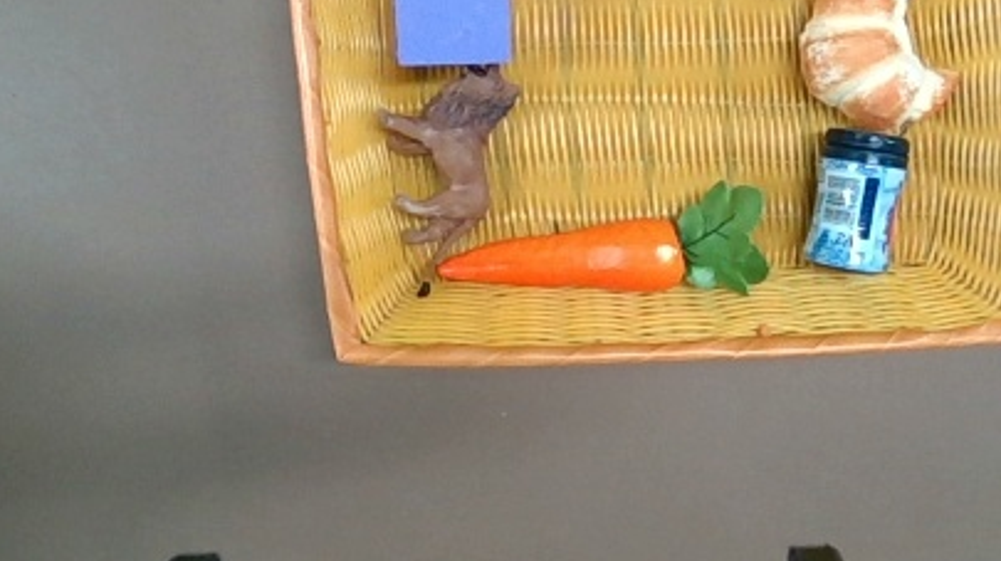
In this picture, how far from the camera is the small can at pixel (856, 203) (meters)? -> Somewhere near 0.530 meters.
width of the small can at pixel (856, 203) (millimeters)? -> That'd be about 42 millimeters.
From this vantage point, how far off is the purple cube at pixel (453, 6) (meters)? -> Close to 0.496 meters.
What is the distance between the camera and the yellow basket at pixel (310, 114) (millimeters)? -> The yellow basket at pixel (310, 114) sits about 497 millimeters away.
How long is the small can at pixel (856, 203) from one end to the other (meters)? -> Around 0.077 meters long.
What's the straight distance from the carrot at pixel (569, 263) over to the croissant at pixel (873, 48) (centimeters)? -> Somewhere around 20.7 centimeters.
